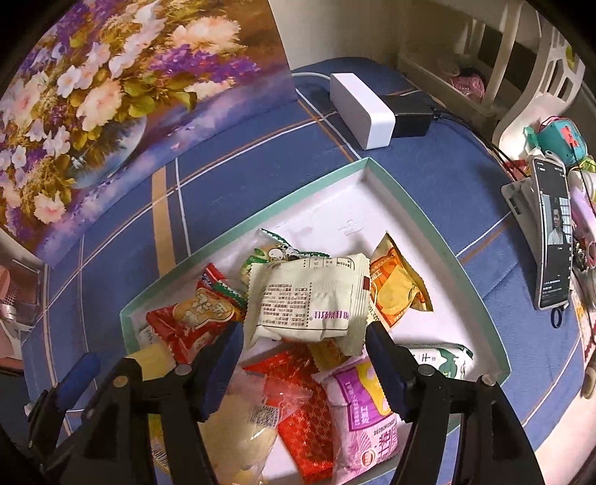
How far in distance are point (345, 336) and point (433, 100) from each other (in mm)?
360

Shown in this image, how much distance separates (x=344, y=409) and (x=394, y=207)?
0.166 meters

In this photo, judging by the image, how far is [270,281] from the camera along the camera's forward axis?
0.144 metres

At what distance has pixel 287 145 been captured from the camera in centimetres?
25.2

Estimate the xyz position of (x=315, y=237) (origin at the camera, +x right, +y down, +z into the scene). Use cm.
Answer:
(1.6, -0.5, 20.1)

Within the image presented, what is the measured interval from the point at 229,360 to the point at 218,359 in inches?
0.45

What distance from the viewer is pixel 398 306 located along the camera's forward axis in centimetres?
13.4

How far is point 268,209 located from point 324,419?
6.83 inches

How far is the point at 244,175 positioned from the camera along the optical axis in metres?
0.245

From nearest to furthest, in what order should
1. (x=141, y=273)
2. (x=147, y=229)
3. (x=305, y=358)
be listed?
(x=305, y=358) < (x=141, y=273) < (x=147, y=229)

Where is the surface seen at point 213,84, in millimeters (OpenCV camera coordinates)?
(-107, -203, 227)

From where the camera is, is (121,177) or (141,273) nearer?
(141,273)

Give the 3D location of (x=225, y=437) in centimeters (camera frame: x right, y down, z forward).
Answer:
(-4.4, 11.4, 9.4)

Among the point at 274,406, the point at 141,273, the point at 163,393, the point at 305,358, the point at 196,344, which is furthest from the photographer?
the point at 141,273

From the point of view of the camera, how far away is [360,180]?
0.696 ft

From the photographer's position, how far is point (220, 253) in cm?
19.7

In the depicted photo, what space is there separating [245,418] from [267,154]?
0.826 ft

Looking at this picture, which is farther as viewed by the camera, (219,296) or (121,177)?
(121,177)

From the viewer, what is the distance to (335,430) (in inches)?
4.10

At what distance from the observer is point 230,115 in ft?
0.890

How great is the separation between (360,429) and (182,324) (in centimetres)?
13.6

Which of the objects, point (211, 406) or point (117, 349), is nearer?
point (211, 406)

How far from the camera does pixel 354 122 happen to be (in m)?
0.228
